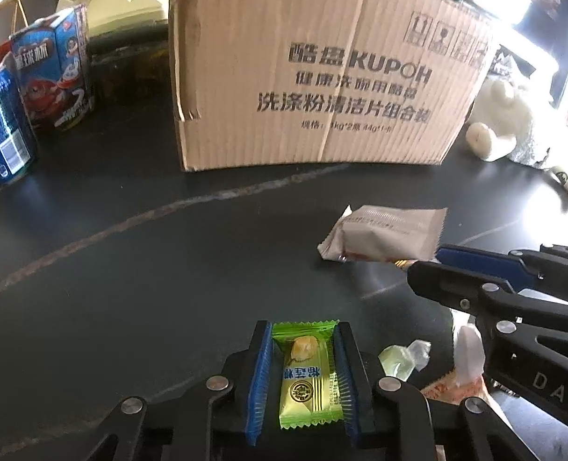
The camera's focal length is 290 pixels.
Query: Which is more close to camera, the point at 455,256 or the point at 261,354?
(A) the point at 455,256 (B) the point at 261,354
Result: B
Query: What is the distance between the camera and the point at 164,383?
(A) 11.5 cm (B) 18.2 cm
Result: A
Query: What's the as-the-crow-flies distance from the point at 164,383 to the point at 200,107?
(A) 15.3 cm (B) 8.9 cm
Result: A
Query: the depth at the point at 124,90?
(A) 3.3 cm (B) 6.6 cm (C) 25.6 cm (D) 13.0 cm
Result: C
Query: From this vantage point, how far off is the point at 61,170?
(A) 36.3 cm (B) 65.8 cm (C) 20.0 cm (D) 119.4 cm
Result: C
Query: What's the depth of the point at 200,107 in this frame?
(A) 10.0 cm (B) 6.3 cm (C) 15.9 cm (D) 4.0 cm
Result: C
